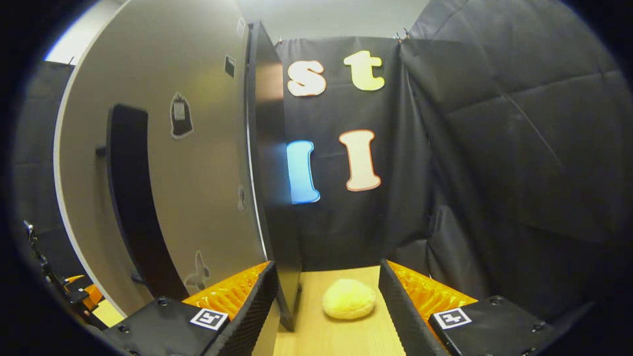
Question: How far is the surface at (202, 75) from where the picture was taken?
Answer: 221 millimeters

Question: Is the surface at (498, 113) at a shallower depth than the surface at (217, 30)? (Y/N)
Answer: N

Question: I want to know how far the surface at (320, 72) is from the camera.
Answer: 935 millimeters

